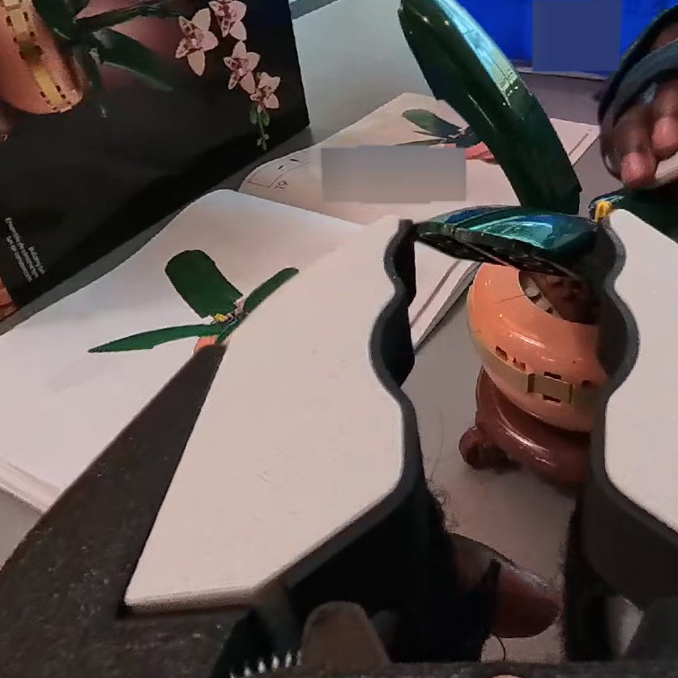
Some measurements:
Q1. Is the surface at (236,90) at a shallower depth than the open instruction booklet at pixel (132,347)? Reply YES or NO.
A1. NO

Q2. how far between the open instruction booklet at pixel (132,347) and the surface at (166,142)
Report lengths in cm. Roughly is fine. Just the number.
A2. 14

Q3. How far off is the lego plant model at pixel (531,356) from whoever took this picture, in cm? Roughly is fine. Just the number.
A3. 18

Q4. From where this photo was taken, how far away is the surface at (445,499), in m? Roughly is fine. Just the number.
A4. 0.24

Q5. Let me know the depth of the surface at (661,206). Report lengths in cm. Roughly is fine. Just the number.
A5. 18

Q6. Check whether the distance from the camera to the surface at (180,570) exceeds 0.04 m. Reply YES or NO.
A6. YES

